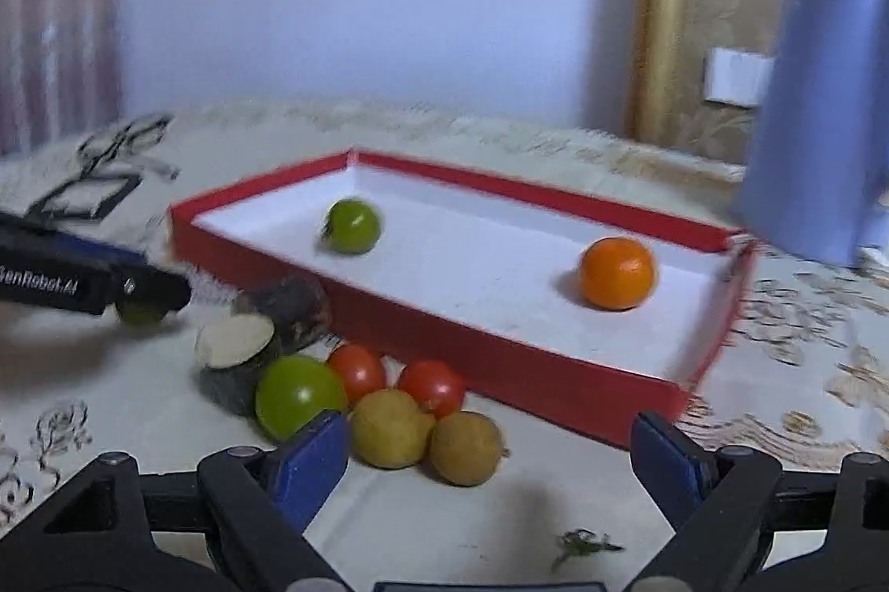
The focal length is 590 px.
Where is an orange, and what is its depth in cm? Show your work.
Position in the image: (616, 268)
Opposite edges: (578, 273), (655, 273)
Span in pixels = 655 − 578 = 77 px
Actual span ≈ 4.2 cm
Depth = focal length × actual span / span in pixels = 590 × 4.2 / 77 = 32.2 cm
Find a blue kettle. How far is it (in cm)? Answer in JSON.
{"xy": [848, 144], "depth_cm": 38.0}
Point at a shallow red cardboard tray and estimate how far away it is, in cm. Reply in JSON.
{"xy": [455, 250], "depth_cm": 37.6}
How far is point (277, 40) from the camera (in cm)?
111.0
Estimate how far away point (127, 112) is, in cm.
125.0
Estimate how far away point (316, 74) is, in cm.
112.5
